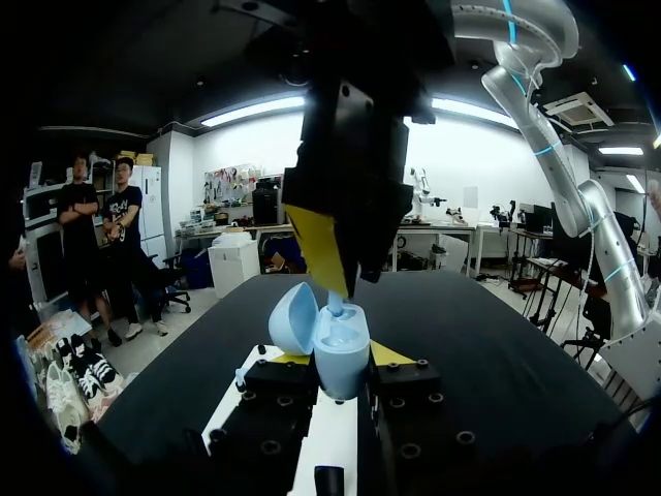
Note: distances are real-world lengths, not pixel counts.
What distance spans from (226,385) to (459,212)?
2612mm

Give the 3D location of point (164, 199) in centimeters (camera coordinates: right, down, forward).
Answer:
(-281.5, -94.0, 242.8)

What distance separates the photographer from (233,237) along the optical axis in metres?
2.04

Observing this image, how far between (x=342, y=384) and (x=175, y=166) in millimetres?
3997

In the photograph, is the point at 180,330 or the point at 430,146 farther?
the point at 430,146

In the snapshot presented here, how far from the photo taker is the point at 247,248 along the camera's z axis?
6.904 feet

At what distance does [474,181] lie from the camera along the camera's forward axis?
2.78 meters

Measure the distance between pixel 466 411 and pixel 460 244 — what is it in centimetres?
257.8

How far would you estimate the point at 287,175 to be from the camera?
0.230ft

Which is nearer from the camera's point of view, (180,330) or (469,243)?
(180,330)

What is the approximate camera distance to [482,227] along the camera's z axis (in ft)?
7.76

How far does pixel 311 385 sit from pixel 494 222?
3.34 m

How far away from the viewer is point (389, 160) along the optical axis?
8.9 centimetres

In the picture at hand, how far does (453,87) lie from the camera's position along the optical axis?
6.091ft

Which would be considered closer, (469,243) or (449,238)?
(469,243)

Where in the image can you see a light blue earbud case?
[341, 341]

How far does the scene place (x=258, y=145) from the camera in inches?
112.56

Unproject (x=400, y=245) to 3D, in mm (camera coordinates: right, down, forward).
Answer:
(741, -202, 2895)
